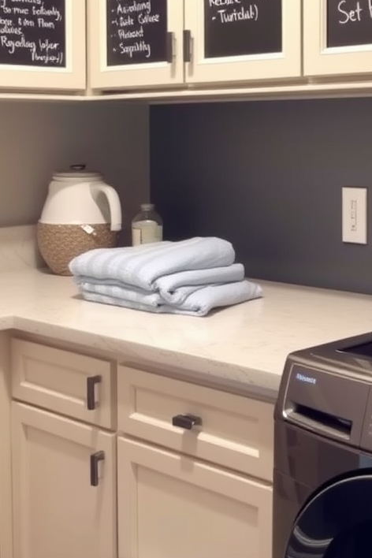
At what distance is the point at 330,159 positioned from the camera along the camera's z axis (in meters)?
2.42

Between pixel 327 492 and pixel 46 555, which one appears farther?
pixel 46 555

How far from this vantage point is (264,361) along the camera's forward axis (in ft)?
5.87

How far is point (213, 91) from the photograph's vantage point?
2274mm

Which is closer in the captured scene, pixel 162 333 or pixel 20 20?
pixel 162 333

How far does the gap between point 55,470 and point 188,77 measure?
3.14 feet

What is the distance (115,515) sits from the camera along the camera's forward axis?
215 centimetres

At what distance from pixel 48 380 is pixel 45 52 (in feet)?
2.72

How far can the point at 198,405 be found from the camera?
193 cm

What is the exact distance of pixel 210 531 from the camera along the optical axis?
193 centimetres

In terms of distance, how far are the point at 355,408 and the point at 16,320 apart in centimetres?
93

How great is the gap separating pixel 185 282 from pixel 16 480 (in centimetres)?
65

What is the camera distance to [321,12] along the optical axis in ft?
6.55

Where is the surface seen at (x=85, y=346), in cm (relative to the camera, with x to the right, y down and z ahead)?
(-22, 14, 214)

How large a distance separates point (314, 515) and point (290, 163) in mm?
1118

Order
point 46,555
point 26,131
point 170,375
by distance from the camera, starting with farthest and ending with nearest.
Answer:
point 26,131 → point 46,555 → point 170,375

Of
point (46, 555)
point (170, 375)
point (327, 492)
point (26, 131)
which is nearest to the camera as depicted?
point (327, 492)

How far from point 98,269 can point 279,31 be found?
695 mm

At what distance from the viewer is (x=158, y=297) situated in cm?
221

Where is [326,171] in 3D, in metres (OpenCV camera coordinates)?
(0.35, -0.27, 2.43)

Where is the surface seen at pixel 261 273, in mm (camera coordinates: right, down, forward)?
(202, -15, 2641)

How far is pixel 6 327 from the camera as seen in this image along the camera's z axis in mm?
2240

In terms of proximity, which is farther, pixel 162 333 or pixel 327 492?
pixel 162 333
